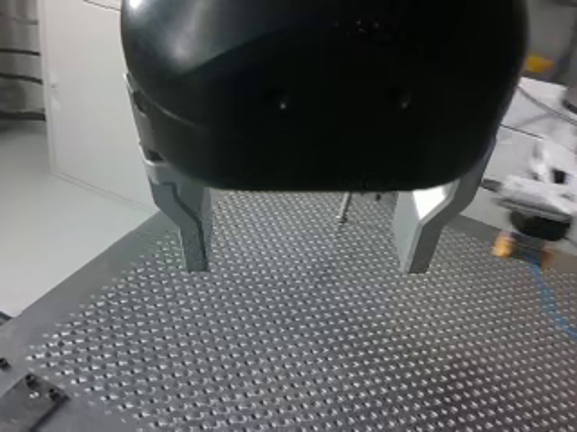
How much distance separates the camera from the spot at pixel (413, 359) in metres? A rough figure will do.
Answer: 0.7 m
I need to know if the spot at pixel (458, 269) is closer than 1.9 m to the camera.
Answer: Yes
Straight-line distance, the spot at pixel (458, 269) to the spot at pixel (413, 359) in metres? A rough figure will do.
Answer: 0.2 m
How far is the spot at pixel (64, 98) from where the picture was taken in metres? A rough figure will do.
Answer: 1.9 m
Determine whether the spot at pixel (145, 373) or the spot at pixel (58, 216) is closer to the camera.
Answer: The spot at pixel (145, 373)
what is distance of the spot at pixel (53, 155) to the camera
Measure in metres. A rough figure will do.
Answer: 2.0 m
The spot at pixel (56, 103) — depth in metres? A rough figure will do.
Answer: 1.9 m
